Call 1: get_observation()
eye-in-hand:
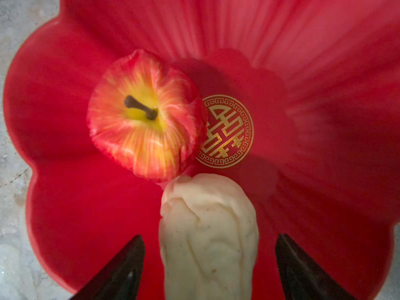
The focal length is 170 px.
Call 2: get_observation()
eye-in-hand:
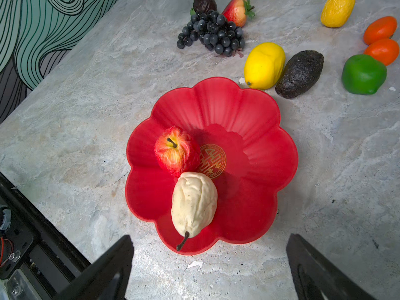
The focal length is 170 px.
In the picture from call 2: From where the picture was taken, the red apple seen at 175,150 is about 9.3 inches away.
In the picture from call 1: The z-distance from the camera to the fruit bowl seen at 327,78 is 4.9 inches.
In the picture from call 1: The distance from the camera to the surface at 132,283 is 3.3 inches.
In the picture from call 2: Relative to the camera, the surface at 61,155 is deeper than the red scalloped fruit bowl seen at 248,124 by 4.0 inches.
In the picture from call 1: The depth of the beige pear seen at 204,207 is 3.3 inches.
